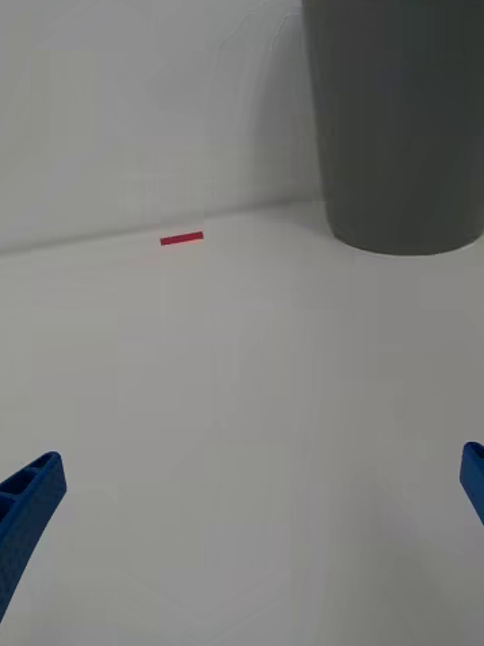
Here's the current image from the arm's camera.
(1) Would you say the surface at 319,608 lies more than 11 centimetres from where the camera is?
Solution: Yes
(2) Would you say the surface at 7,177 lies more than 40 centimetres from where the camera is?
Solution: Yes
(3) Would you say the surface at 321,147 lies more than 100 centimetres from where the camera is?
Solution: No
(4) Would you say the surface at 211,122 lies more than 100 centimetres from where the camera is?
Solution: No
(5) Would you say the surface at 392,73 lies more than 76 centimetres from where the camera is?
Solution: No
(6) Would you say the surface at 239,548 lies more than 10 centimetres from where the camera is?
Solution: Yes
